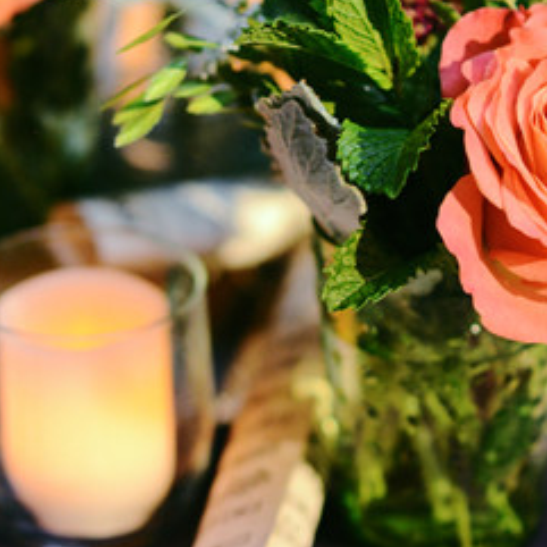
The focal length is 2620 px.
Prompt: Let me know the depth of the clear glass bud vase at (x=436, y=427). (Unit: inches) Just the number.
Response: 28

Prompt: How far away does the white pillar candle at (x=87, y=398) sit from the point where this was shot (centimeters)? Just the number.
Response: 72

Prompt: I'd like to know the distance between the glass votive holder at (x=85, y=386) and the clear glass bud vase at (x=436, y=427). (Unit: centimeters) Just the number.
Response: 10

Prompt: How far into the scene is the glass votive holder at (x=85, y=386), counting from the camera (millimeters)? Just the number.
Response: 719

